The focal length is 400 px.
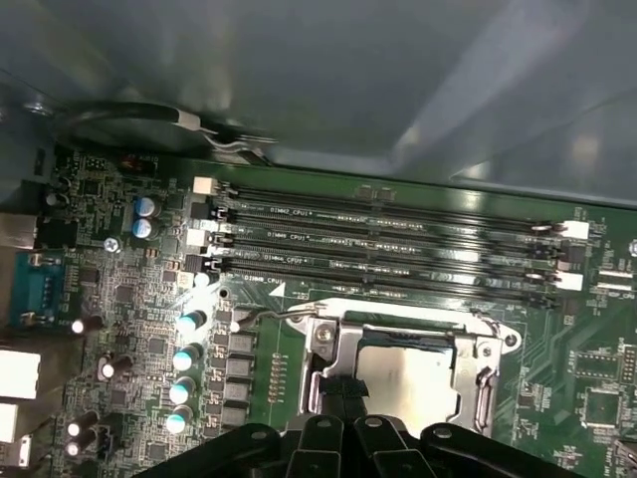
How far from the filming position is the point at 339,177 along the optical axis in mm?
172

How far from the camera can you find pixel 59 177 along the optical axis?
170 mm

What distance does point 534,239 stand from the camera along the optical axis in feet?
0.557

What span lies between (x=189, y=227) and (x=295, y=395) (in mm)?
86

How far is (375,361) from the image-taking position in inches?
6.51

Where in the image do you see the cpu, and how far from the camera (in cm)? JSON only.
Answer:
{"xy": [408, 383], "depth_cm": 16.6}

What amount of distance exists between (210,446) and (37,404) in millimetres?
101

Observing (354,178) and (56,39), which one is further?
(354,178)

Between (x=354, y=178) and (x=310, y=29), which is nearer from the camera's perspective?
(x=310, y=29)

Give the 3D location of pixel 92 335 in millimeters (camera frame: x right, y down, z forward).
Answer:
(-99, 40, 172)

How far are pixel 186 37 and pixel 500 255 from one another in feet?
0.488

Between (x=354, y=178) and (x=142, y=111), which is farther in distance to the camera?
(x=354, y=178)

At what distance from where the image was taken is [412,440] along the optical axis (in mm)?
114

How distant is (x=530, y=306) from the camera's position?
0.167 meters

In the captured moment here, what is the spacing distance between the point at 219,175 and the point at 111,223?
0.052 metres

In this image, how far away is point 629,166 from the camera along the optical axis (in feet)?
0.382

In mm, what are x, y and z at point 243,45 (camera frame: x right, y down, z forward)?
(-15, -40, 78)

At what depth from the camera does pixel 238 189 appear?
0.169 m
